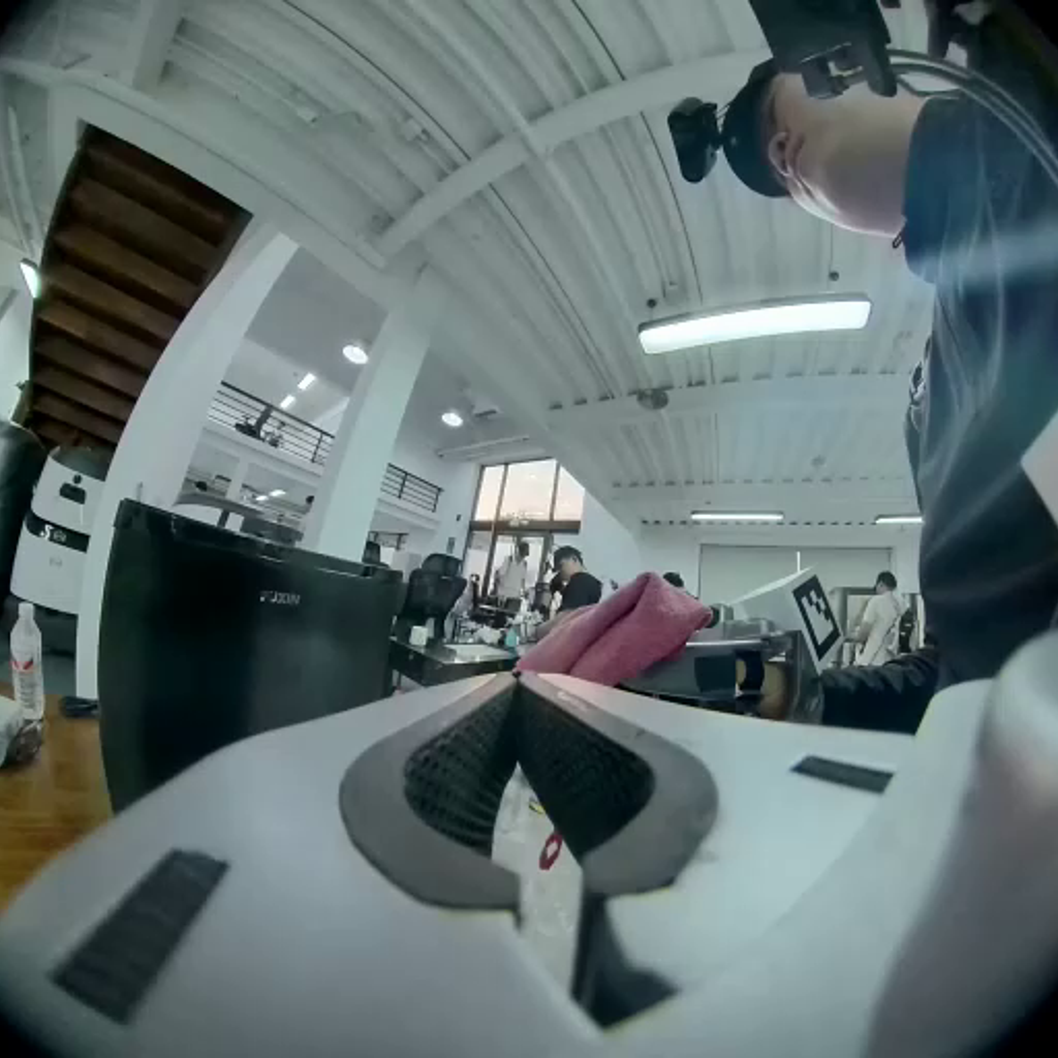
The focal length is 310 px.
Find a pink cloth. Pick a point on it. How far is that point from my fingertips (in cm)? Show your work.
Where the fingertips would meet: pixel (533, 664), depth ≈ 11.0 cm
Pink cloth: pixel (649, 618), depth ≈ 15.3 cm
Forward = object depth - fingertip depth = 15.3 - 11.0 = 4.3 cm
Right of the fingertips ≈ 6.5 cm
Down from the fingertips ≈ -0.2 cm
Distance = √(forward² + right² + down²) = √(4.3² + 6.5² + (-0.2)²) = 7.8 cm
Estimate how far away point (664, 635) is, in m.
0.150
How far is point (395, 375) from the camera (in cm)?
146.8
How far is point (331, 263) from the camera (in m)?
1.277
